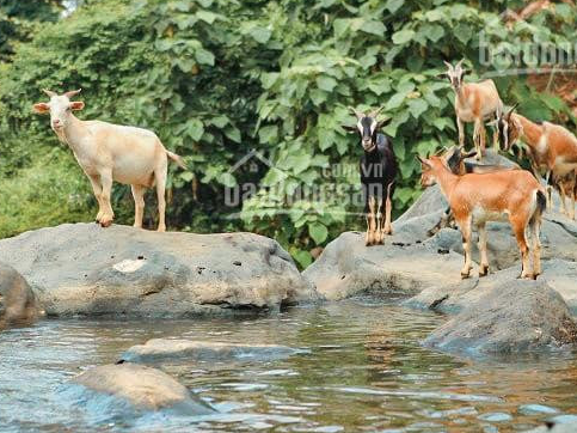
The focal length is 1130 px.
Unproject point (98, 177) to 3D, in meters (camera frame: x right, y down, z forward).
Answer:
(-2.19, -0.45, 13.03)

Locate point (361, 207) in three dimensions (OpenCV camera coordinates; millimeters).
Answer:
(1121, -138, 17301)

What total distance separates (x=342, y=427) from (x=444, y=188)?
642cm

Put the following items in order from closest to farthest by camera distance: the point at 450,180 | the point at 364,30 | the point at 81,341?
the point at 81,341 < the point at 450,180 < the point at 364,30

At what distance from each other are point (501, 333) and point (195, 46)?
9295 mm

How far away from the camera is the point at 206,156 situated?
1812 centimetres

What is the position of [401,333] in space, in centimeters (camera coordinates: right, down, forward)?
(108, 111, 1066)

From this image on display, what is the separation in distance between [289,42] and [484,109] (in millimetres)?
4679

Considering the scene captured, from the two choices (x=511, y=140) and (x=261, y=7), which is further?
(x=261, y=7)

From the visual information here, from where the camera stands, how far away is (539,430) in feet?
18.5

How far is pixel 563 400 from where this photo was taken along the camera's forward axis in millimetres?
7453

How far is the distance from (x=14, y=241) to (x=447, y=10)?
745 cm

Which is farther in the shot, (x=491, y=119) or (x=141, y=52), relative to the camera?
(x=141, y=52)

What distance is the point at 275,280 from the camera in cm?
1292

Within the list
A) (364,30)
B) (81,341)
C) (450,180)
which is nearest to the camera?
(81,341)

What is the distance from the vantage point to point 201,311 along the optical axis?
12273 millimetres

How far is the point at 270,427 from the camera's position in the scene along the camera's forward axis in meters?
6.88

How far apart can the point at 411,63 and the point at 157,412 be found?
1131cm

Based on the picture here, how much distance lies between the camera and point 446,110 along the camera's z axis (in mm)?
17152

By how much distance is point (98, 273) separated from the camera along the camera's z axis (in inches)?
484

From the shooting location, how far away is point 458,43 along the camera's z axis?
17482mm

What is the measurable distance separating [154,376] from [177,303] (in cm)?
485

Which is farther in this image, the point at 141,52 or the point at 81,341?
the point at 141,52
